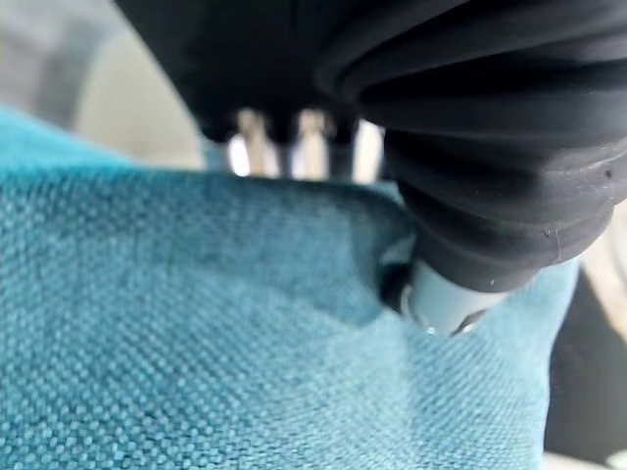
What's the depth of the spot at pixel (69, 389) in this frame? Answer in centimeters.
About 6.9 cm.
Which object, the spot at pixel (61, 412) or the spot at pixel (468, 443), has more distance to the camera?
The spot at pixel (468, 443).
Compute the depth of the spot at pixel (265, 260) in camera coordinates. Answer in centimeters.
About 8.8 cm.
what depth is the spot at pixel (166, 347) at
Answer in centimeters.
About 7.7 cm.
What's the range from the camera to the spot at pixel (8, 356)? Answer in centimeters.
About 6.8 cm.
